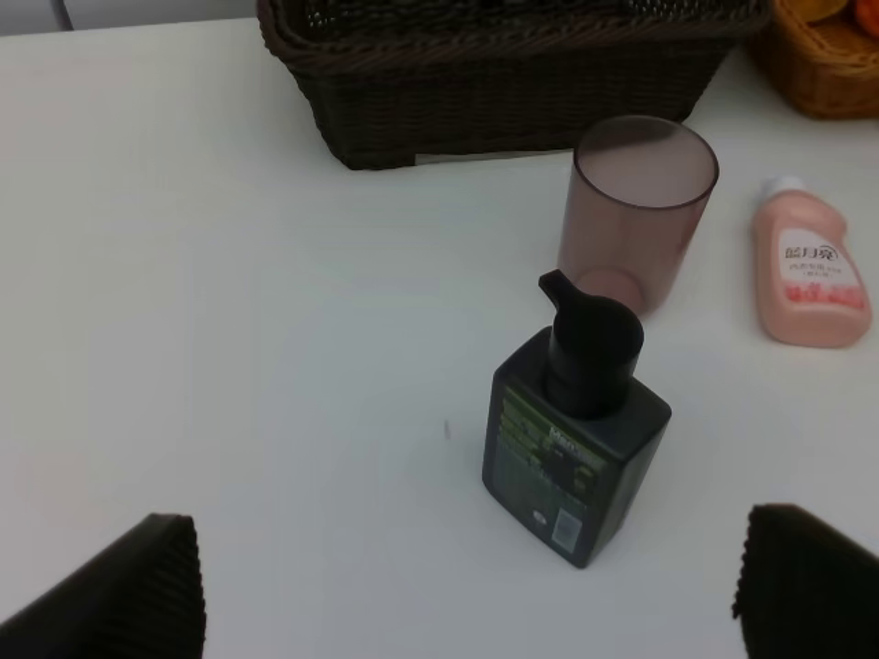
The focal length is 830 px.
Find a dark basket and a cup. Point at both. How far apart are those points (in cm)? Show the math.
Dark basket: pixel (404, 78), depth ≈ 49.4 cm
Cup: pixel (646, 175), depth ≈ 43.7 cm
Gap in the image plane ≈ 14.5 cm
Depth gap = 49.4 - 43.7 = 5.7 cm
Straight-line distance = √(gap in the image plane² + depth gap²) = √(14.5² + 5.7²) = 15.6 cm
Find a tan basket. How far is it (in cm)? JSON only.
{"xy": [822, 65], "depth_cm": 56.3}
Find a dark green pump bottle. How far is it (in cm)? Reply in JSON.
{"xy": [574, 426], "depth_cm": 31.7}
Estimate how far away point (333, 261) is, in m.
0.520
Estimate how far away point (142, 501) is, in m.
0.416
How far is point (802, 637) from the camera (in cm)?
9.8
